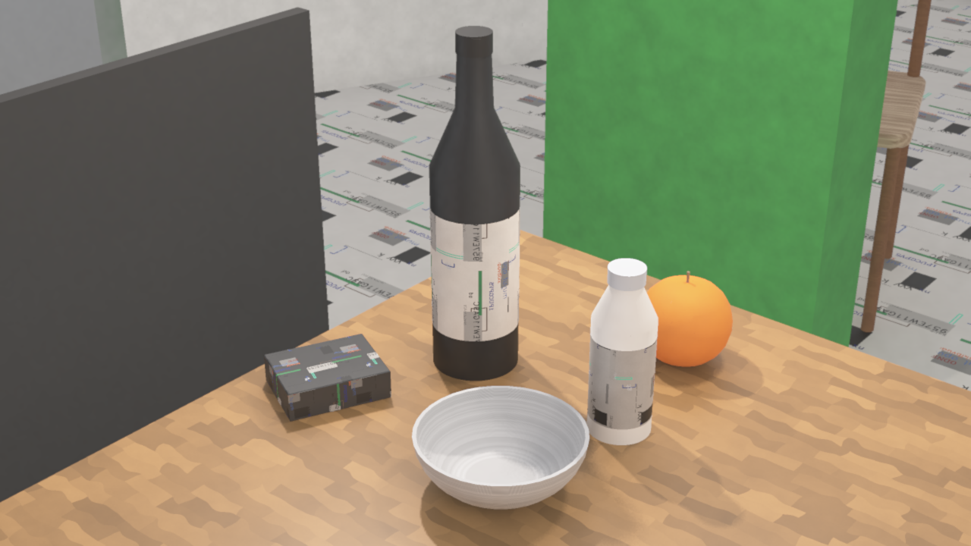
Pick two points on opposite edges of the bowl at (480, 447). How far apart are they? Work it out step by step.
True span: about 13.1 cm
Opposite edges: (414, 447), (586, 447)
Span in the image = 586 - 414 = 172 px
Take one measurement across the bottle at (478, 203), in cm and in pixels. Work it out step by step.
True span: about 7.5 cm
Opposite edges: (429, 203), (520, 203)
Span in the image = 520 - 429 = 91 px
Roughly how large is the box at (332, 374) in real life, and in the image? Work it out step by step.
True span: about 9.7 cm
Opposite edges: (271, 389), (383, 362)
Span in the image = sqrt((383 - 271)^2 + (389 - 362)^2) = 115 px
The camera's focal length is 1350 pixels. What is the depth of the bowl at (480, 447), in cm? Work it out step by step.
Distance = focal length * true span / span in the image = 1350 * 13.1 / 172 = 102.8 cm
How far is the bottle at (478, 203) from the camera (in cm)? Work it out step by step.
Distance = focal length * true span / span in the image = 1350 * 7.5 / 91 = 111.3 cm
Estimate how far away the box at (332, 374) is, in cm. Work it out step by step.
Distance = focal length * true span / span in the image = 1350 * 9.7 / 115 = 113.9 cm
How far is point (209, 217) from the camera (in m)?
1.533
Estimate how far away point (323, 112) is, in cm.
415.5
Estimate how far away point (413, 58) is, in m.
4.407
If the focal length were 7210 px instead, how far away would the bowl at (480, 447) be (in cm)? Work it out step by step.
Distance = focal length * true span / span in the image = 7210 * 13.1 / 172 = 549.1 cm
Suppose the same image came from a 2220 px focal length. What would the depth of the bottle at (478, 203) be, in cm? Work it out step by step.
Distance = focal length * true span / span in the image = 2220 * 7.5 / 91 = 183.0 cm
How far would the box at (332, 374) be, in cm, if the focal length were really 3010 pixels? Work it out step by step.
Distance = focal length * true span / span in the image = 3010 * 9.7 / 115 = 253.9 cm
